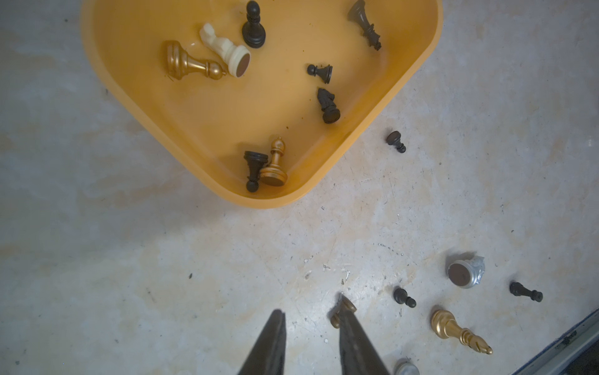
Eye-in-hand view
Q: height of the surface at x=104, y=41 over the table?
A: It's 5.7 cm up.
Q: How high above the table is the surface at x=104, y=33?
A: Its height is 5.8 cm.
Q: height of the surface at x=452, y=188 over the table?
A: Its height is 0.0 cm.
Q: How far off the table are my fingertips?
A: The tips are 10.7 cm up.
